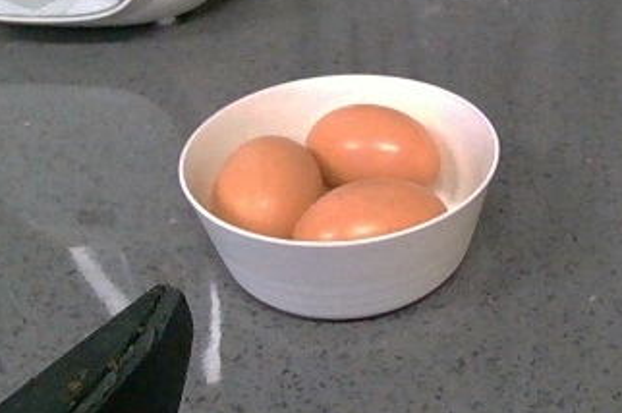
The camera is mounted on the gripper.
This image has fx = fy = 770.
Operator: Set the gripper width for the white bowl: how wide is it? Roughly is fine.
Robot: 4 inches
